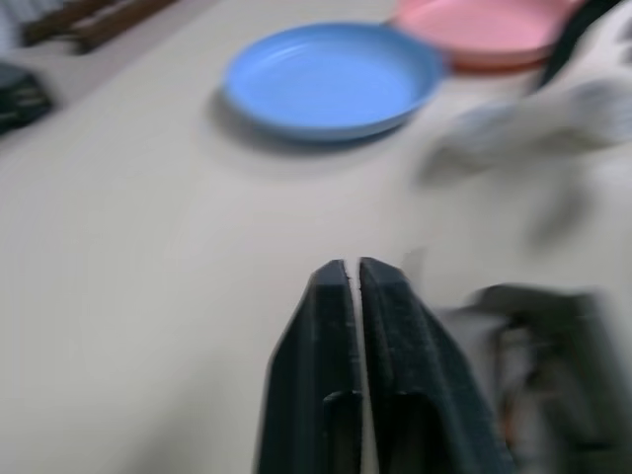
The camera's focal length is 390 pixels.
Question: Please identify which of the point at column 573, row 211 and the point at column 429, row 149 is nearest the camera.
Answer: the point at column 573, row 211

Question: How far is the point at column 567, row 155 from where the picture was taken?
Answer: 0.267 metres

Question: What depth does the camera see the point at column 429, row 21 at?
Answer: 0.404 metres

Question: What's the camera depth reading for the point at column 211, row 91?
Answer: 0.381 metres

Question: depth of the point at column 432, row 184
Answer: 0.265 metres

